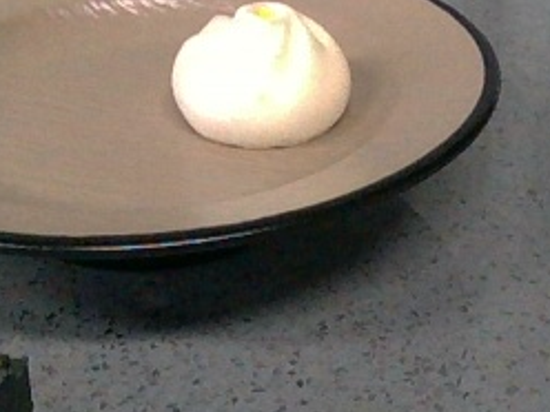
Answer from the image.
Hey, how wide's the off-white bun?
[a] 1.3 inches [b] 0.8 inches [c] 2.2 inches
[c]

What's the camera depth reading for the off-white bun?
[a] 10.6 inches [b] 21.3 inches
[a]

